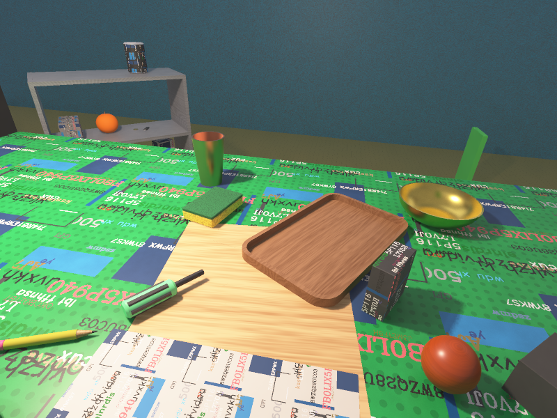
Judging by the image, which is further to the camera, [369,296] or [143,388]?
[369,296]

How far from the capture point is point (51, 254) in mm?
514

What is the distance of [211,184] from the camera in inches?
29.14

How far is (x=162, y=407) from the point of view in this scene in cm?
32.0

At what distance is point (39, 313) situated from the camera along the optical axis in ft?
1.36

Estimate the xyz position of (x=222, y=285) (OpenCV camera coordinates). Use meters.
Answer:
(-0.081, 0.112, 0.468)

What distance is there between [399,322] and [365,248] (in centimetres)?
15.6

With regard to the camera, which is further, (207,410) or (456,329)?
(456,329)

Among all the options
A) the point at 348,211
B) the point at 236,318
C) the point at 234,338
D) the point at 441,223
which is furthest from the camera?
the point at 348,211

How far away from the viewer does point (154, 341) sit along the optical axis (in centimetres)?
38.4

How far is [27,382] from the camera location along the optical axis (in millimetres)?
337

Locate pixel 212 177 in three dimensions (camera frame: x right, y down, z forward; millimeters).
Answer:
(-150, -72, 729)

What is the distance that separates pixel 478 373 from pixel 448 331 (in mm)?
96

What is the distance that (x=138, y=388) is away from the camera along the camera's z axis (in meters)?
0.34

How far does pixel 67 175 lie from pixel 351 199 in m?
0.66

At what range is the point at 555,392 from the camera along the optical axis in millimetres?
304

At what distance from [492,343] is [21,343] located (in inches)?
22.03

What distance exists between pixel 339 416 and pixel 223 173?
605 mm

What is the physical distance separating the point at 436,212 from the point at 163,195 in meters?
0.58

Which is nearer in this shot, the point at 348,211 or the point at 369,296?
the point at 369,296

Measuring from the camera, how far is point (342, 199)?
0.69 metres

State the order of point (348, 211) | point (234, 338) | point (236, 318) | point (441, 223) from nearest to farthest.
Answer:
point (234, 338), point (236, 318), point (441, 223), point (348, 211)

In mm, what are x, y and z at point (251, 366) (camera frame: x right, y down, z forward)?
(-30, 176, 362)
